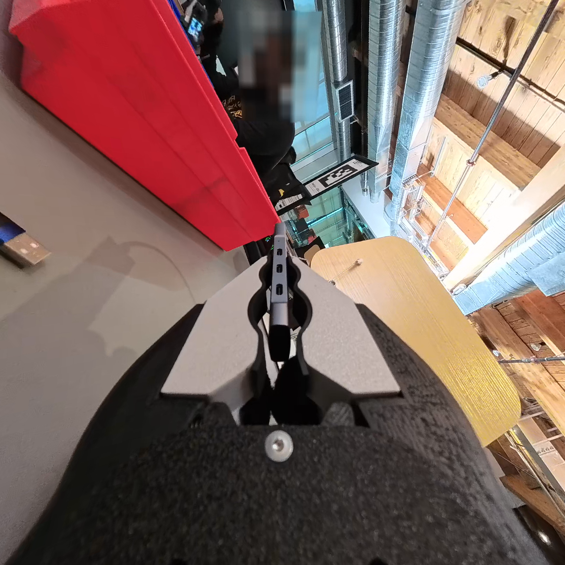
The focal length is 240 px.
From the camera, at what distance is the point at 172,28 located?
29.0cm

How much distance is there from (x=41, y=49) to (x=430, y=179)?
5.31 meters

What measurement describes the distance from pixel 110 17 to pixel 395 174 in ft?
16.39

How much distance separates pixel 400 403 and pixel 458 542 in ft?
0.08

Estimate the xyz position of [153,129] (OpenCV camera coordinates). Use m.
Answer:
(-0.106, -0.126, 0.195)

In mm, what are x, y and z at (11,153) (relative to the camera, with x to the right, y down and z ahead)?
(-147, -70, 129)

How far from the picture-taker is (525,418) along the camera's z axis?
3.98 meters

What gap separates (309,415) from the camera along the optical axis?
91 millimetres

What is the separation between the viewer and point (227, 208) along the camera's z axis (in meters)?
0.30

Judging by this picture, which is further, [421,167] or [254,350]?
[421,167]

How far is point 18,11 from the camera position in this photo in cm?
13.5

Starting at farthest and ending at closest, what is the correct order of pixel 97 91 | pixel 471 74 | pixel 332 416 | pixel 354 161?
1. pixel 471 74
2. pixel 354 161
3. pixel 97 91
4. pixel 332 416

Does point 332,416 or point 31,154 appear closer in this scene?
point 332,416

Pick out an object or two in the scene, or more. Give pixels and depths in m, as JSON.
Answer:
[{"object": "light wooden panel", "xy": [397, 321], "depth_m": 0.377}, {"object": "red bin", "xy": [137, 107], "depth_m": 0.178}, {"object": "slim grey hub", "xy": [279, 275], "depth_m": 0.117}]

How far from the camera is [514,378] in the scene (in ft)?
14.09

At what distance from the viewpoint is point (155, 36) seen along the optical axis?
14.6 centimetres

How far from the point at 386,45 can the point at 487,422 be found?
4.17m

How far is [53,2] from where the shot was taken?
136 millimetres
